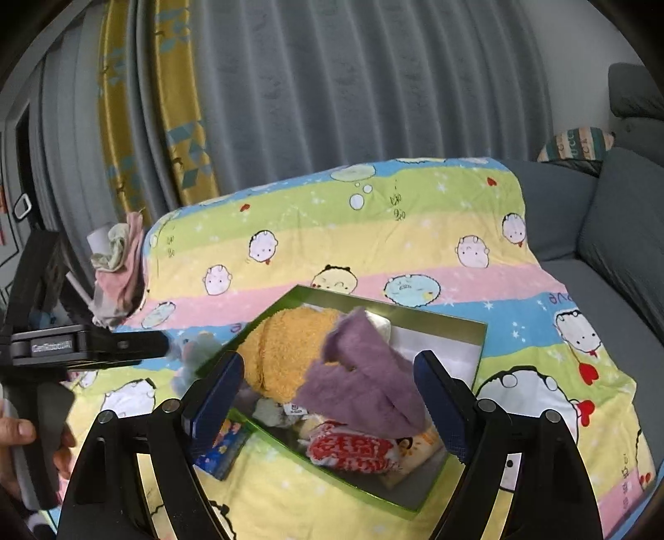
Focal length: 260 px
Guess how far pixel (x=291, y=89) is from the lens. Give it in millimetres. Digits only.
693
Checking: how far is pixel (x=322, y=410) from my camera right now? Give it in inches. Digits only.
6.8
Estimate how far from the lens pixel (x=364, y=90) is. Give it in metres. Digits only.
0.692
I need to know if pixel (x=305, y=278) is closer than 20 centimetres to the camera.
No.
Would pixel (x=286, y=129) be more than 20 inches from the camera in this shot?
Yes.
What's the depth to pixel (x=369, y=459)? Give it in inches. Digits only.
5.9
